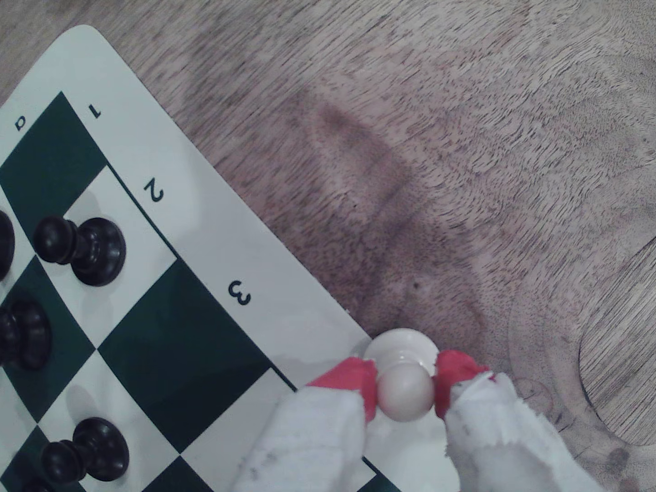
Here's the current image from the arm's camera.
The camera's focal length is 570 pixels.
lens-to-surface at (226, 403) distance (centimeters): 13.5
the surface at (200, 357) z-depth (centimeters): 13.8
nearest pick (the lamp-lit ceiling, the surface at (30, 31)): Not in the image.
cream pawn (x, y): (402, 347)
